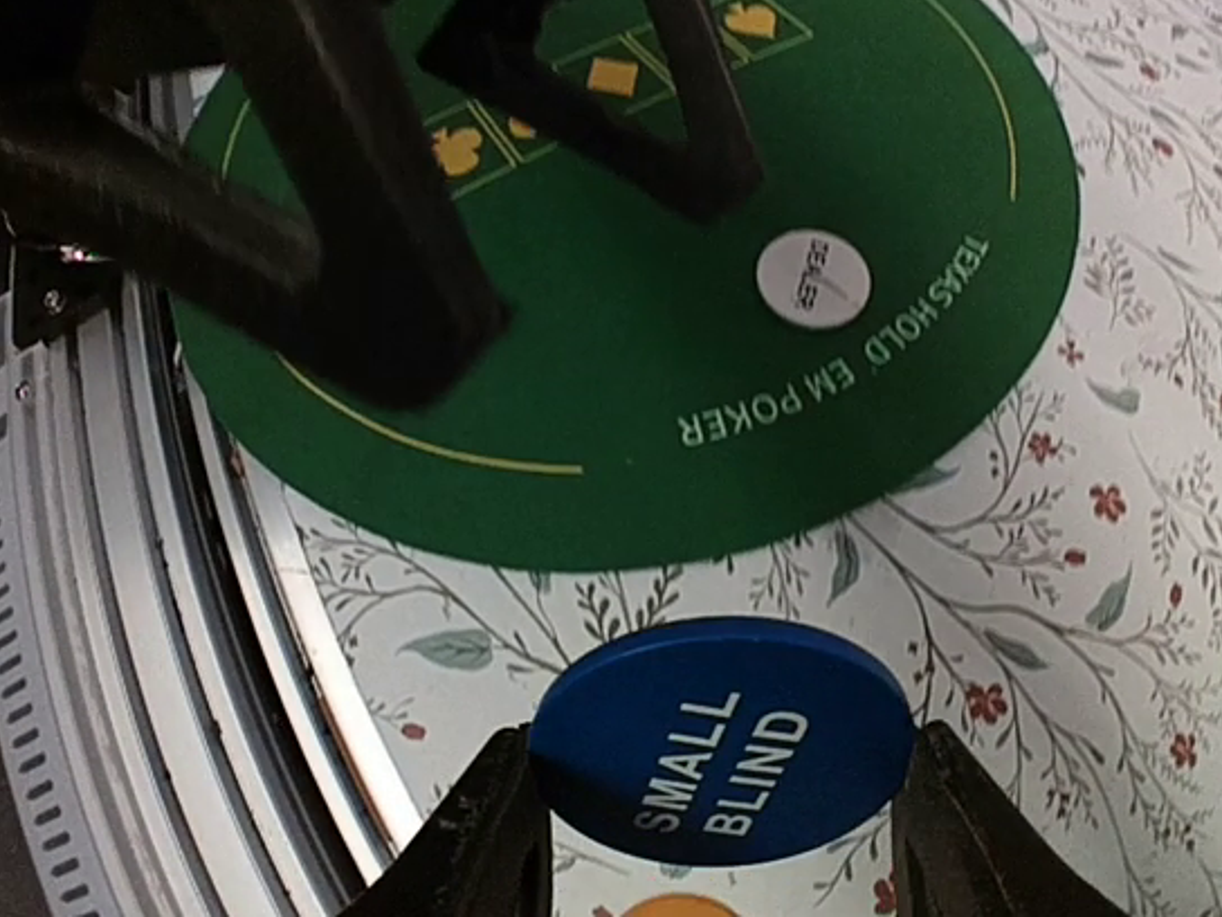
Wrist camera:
**What width must the gripper clear to close on the white token at (812, 277) (inches)? Leave out the unit.**
1.8

**Which has the lower depth value, the blue round token at (701, 742) or the white token at (812, 277)?**
blue round token

